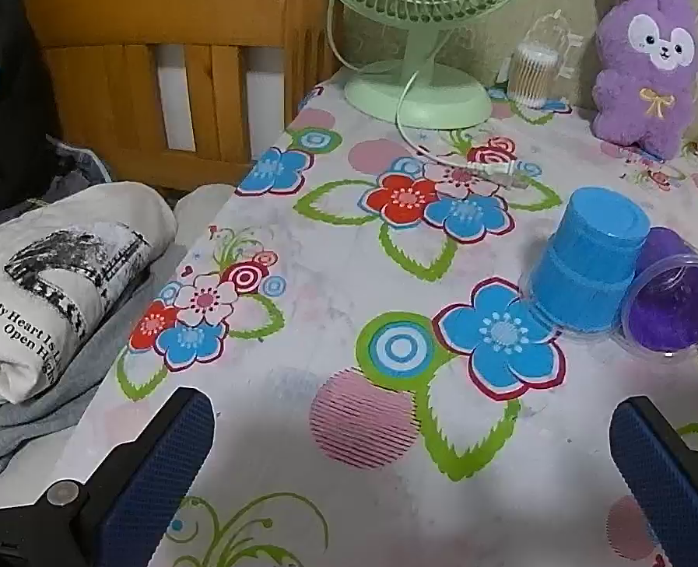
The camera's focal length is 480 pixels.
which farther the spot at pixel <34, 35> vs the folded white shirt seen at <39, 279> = The spot at pixel <34, 35>
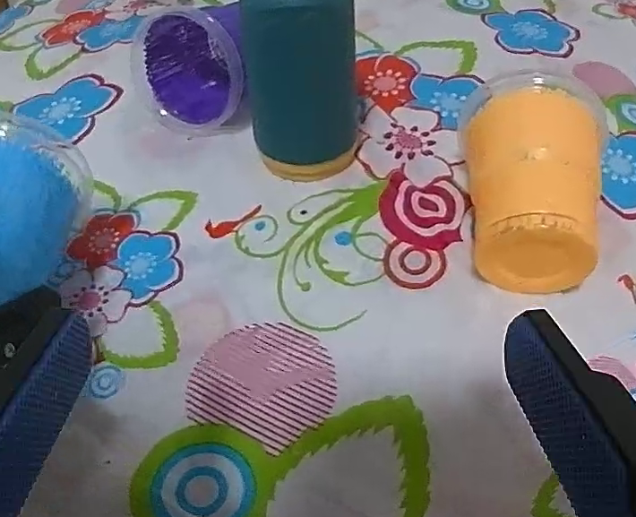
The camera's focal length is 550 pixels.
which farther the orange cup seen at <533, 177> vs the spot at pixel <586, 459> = The orange cup seen at <533, 177>
